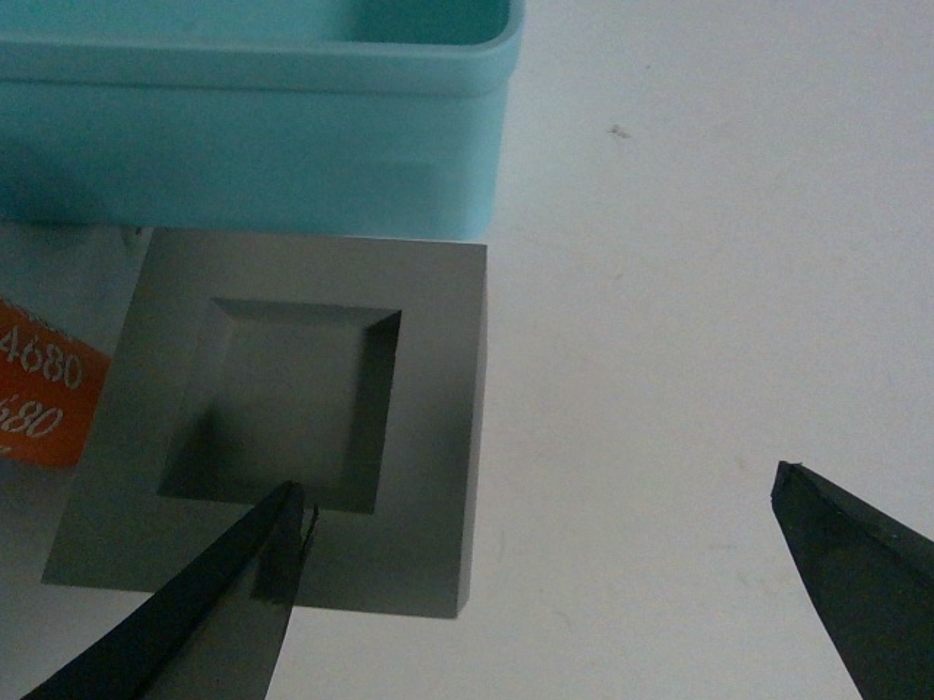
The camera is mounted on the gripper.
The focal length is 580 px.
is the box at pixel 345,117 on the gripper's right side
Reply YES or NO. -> NO.
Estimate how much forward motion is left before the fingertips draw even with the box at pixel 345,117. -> Around 10.5 centimeters forward.
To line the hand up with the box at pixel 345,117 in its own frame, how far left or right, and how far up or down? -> It's 4.4 centimeters left and 4.6 centimeters up in the gripper's frame.
